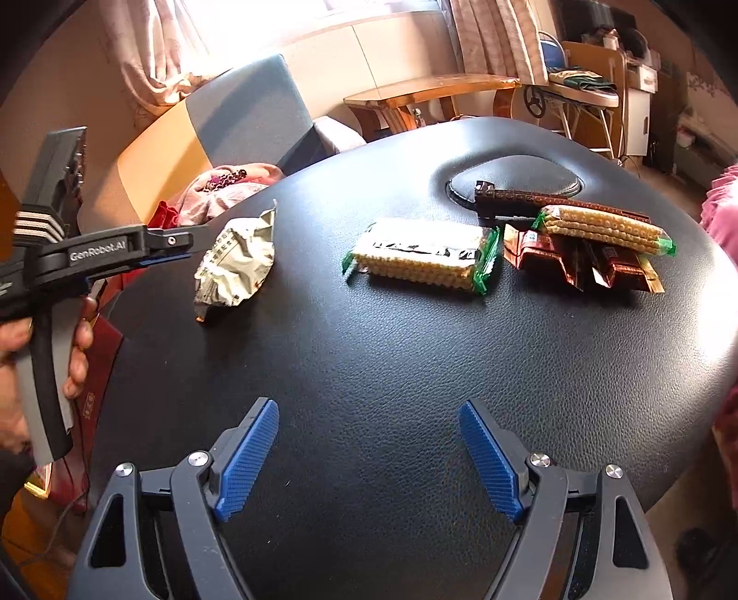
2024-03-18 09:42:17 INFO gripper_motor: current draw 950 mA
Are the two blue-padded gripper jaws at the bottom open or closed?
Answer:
Open
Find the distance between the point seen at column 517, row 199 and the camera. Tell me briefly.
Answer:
Somewhere near 18.2 centimeters.
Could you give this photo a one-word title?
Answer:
Snacks
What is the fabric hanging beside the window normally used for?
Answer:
Blocking out light
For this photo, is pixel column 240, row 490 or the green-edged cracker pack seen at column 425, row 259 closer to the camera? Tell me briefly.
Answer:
That's pixel column 240, row 490.
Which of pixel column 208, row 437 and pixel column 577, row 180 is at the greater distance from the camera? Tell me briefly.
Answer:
I think pixel column 577, row 180.
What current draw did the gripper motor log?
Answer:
950 mA
